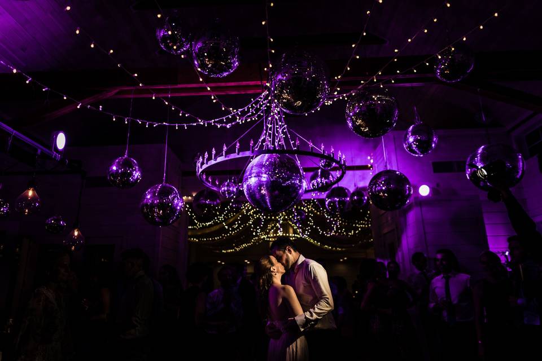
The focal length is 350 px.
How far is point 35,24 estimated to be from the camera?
15.3 ft

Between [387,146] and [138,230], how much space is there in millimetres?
5907

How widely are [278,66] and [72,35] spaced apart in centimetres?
414

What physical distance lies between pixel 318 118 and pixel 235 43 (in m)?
6.31

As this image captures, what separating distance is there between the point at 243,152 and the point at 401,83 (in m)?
3.60

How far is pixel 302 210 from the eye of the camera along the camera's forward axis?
896 cm

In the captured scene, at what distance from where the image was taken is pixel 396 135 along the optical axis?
25.8 ft

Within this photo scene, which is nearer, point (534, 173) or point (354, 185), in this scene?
point (534, 173)

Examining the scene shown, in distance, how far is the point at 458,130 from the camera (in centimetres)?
776

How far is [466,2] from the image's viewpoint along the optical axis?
14.9 feet

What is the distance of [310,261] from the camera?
288 centimetres

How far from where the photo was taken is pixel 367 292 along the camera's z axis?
3.68 m

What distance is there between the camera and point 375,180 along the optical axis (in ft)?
12.2

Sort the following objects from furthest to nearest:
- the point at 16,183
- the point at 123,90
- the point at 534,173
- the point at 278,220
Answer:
the point at 278,220
the point at 16,183
the point at 534,173
the point at 123,90

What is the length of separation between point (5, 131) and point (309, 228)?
7.60 m

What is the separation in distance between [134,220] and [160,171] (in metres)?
1.21

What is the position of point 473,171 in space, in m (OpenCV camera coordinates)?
(1.54, -0.07, 2.68)

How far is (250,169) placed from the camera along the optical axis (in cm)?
245

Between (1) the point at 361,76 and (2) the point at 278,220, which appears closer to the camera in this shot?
(1) the point at 361,76

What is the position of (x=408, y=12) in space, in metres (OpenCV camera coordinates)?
(1.98, -2.43, 5.09)

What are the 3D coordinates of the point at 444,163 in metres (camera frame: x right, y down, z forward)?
(3.77, -0.38, 7.69)

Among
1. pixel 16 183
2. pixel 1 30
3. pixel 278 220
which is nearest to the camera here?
pixel 1 30

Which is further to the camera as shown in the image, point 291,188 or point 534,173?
point 534,173
